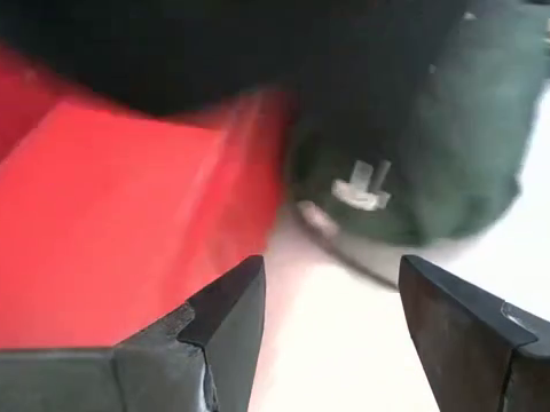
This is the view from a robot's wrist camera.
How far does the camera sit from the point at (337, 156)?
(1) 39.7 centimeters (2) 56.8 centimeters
1
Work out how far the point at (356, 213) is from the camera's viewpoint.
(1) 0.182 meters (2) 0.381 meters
2
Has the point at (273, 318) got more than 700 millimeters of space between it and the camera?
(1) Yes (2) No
2
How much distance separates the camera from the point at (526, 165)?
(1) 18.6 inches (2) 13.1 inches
1
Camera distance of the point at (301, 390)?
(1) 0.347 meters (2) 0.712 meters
1
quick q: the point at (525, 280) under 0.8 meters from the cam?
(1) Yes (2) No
1
